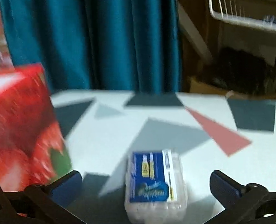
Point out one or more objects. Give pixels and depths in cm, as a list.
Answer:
- blue label (156,188): 17.7 cm
- teal curtain (87,13): 41.3 cm

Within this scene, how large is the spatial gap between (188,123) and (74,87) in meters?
0.291

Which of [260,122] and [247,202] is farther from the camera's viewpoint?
[260,122]

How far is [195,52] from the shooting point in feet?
2.852

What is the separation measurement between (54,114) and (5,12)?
1.243 feet

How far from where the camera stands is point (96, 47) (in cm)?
45.3

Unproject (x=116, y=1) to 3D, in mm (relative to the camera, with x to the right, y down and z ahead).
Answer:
(-46, -234, 389)

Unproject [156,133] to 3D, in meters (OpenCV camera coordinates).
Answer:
(0.026, 0.031, 0.297)

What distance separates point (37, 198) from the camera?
73 millimetres

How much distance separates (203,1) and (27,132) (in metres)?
0.925

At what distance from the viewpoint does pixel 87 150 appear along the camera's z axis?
272 mm

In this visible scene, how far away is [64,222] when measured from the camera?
0.197 feet

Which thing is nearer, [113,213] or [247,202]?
[247,202]

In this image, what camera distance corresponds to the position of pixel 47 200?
0.072 m

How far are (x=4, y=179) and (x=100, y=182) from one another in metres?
0.113

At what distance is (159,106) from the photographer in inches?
14.39

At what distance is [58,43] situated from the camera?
0.411 m

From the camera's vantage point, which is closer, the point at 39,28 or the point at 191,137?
the point at 191,137
